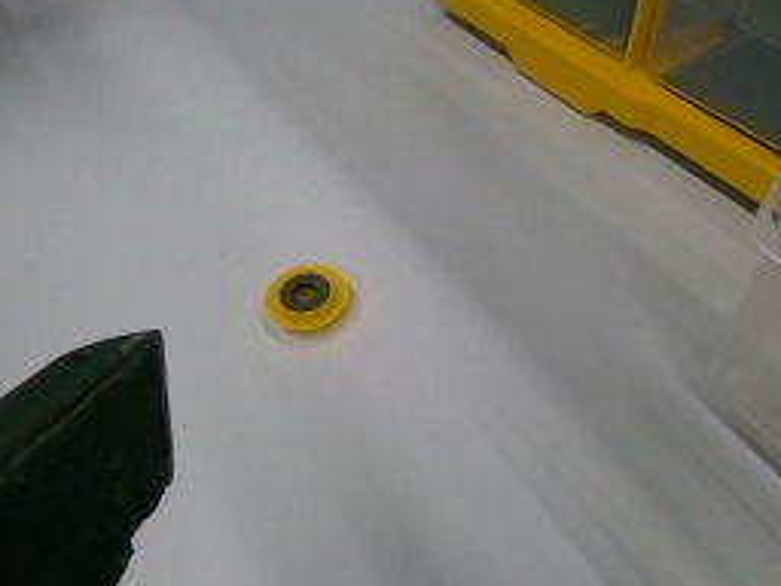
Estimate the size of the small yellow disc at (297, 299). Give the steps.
True size: about 2.9 cm
Edges: (266, 299), (349, 299)
Apparent size = 349 - 266 = 83 px
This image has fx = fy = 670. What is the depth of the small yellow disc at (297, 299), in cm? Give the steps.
Depth = focal length * true size / apparent size = 670 * 2.9 / 83 = 23.4 cm
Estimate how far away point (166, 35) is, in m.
0.364
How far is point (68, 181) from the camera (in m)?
0.287
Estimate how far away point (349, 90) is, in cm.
32.5
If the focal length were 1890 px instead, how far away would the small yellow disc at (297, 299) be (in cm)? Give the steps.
Depth = focal length * true size / apparent size = 1890 * 2.9 / 83 = 66.0 cm
